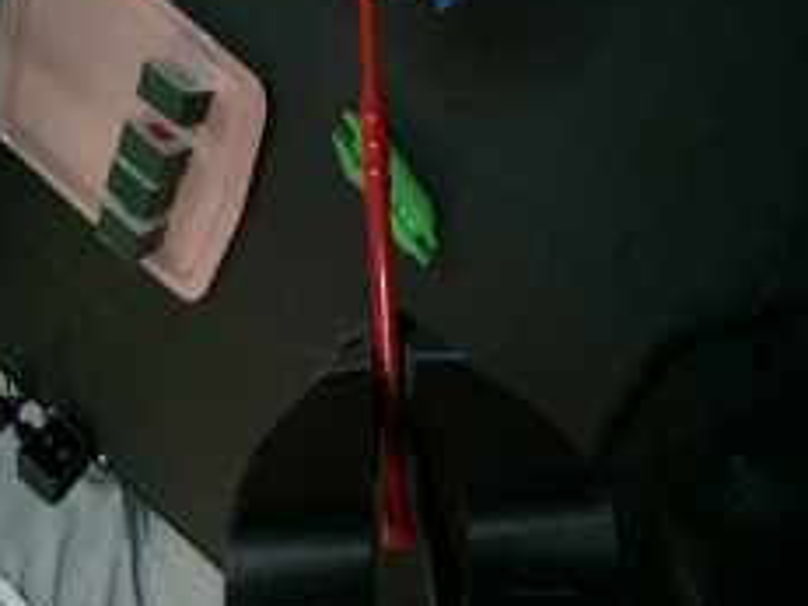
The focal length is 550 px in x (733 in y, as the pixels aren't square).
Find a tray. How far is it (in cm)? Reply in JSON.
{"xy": [75, 33], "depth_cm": 41.1}
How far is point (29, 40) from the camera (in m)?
0.422
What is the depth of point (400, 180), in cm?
35.1
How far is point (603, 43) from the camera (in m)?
0.324
